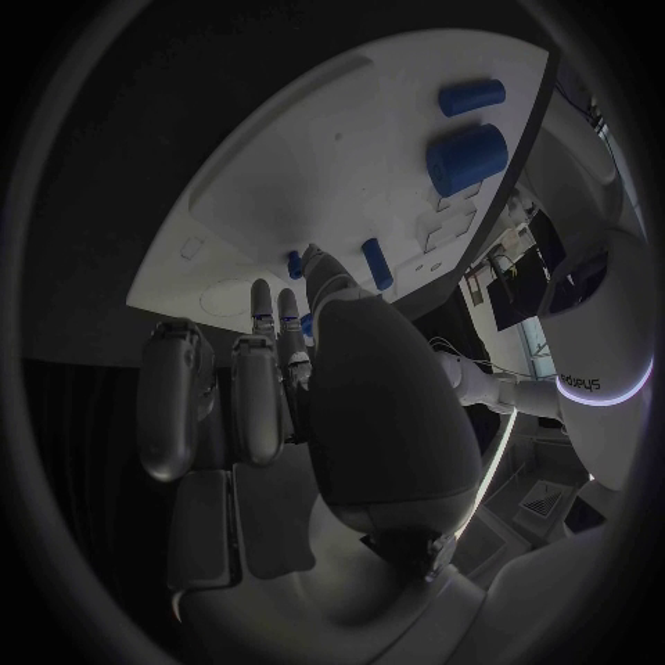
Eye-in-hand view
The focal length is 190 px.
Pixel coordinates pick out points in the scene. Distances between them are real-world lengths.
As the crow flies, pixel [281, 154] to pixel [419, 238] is 17.8 cm.
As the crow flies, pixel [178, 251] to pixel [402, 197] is 18.1 cm.
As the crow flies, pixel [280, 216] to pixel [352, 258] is 9.1 cm.
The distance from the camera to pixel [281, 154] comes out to 7.3 cm.
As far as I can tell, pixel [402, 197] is 13.9 cm from the camera.
